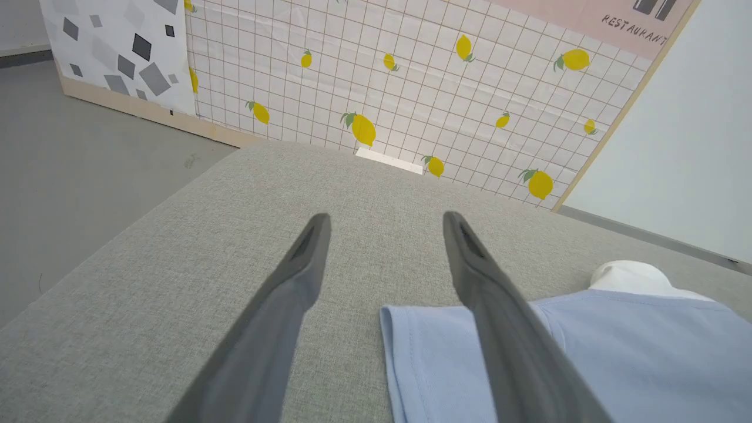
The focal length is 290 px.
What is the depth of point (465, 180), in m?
0.889
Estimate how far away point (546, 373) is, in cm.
5.5
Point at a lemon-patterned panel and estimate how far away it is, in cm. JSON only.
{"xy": [410, 89], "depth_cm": 77.9}
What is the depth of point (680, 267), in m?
0.375
